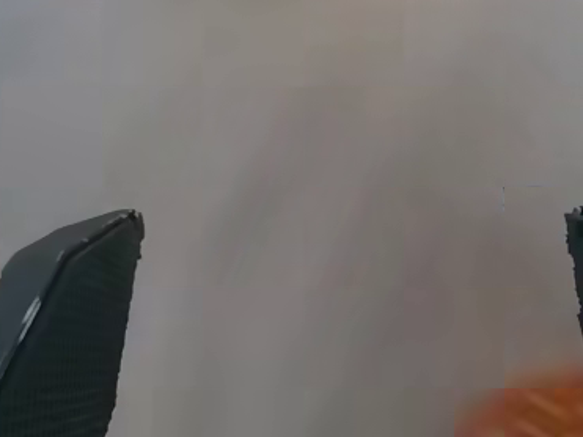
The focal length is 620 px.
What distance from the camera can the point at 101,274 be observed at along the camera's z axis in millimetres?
83

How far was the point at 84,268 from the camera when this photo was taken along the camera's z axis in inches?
3.03

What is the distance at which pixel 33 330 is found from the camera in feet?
0.212

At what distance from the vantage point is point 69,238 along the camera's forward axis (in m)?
0.079
